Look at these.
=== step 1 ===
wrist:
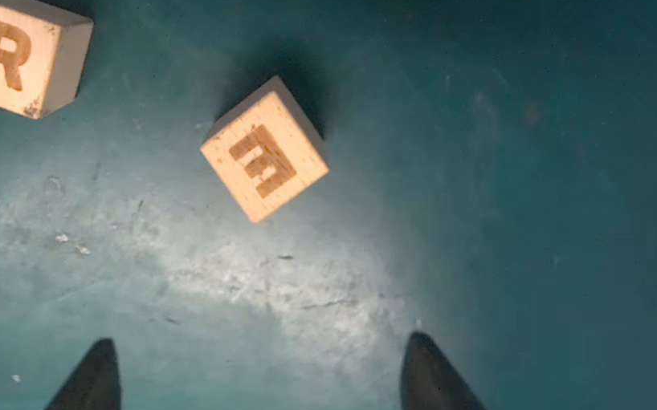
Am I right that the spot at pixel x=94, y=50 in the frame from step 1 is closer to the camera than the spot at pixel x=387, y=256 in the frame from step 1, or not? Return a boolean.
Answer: true
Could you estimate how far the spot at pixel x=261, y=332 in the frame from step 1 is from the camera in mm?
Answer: approximately 221 millimetres
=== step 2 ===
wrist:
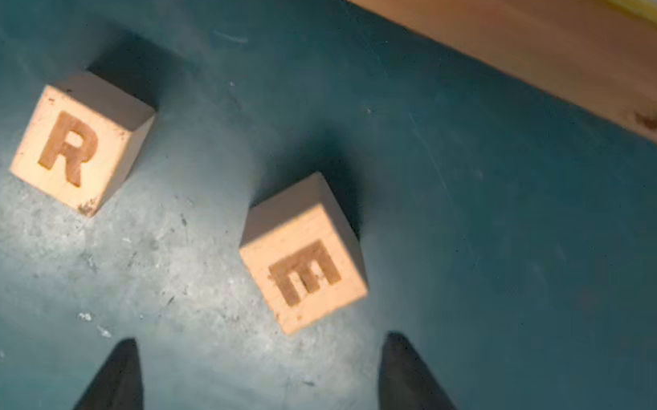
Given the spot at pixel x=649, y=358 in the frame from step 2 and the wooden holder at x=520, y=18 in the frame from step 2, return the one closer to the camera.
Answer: the wooden holder at x=520, y=18 in the frame from step 2
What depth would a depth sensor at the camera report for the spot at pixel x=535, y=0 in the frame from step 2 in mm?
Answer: approximately 131 millimetres
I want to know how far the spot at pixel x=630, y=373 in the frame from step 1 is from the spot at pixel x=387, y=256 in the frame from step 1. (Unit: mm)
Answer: approximately 99 millimetres
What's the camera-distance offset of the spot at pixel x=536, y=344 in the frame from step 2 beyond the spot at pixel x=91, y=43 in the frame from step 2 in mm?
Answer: approximately 42 millimetres
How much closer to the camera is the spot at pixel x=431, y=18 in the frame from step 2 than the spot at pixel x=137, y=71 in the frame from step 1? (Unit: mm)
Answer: 54 millimetres
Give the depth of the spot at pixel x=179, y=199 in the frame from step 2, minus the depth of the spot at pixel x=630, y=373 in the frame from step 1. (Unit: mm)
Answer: -44 millimetres
